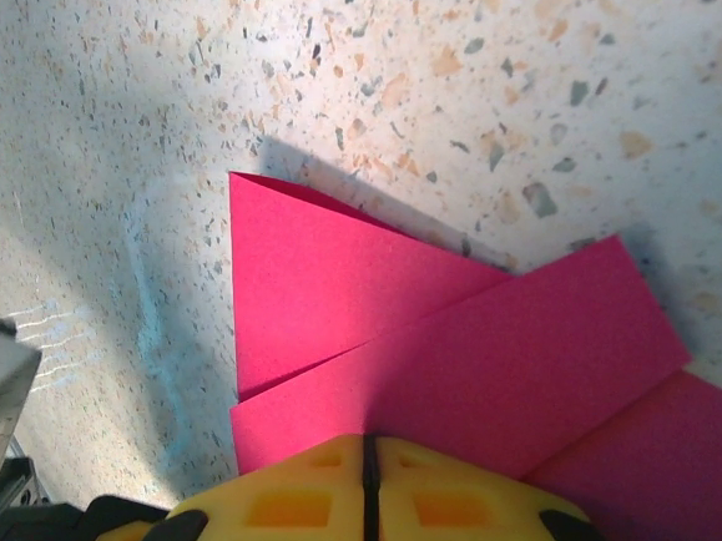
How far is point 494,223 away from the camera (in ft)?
0.214

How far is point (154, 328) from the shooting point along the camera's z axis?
0.161m

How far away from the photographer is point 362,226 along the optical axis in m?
0.077

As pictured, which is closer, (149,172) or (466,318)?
(466,318)

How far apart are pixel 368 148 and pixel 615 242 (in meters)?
0.040

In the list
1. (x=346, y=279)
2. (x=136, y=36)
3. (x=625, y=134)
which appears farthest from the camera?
(x=136, y=36)

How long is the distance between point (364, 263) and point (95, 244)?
14.4 centimetres

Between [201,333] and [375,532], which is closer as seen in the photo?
[375,532]

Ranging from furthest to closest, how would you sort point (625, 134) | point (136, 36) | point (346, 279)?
point (136, 36)
point (346, 279)
point (625, 134)

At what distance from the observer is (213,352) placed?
13.3 centimetres

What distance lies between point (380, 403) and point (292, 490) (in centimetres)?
2.1

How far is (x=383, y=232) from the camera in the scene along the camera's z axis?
75 millimetres

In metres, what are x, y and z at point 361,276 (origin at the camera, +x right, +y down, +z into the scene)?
(0.000, 0.001, 0.080)

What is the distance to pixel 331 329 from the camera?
0.088 meters

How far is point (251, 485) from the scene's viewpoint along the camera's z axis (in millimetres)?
68

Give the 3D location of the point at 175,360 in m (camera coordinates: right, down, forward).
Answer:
(-0.059, 0.029, 0.154)

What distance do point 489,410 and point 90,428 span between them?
0.262m

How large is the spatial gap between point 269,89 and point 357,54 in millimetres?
23

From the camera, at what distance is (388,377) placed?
0.080 meters

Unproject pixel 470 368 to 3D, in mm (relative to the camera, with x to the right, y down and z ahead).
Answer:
(15, 14, 69)

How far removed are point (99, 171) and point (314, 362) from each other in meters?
0.116

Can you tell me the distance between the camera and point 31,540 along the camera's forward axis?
0.122 metres
